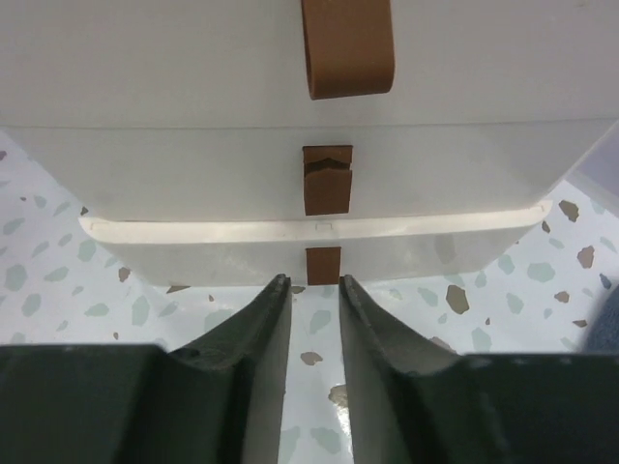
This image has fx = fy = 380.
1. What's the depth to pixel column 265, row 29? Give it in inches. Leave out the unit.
4.1
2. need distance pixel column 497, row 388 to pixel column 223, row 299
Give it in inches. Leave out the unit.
9.9
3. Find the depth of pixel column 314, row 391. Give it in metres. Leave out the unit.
0.244
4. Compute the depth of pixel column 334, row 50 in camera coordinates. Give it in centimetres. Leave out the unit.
8.6
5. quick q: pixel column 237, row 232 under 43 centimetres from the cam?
Yes
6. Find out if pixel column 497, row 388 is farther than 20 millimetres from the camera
Yes
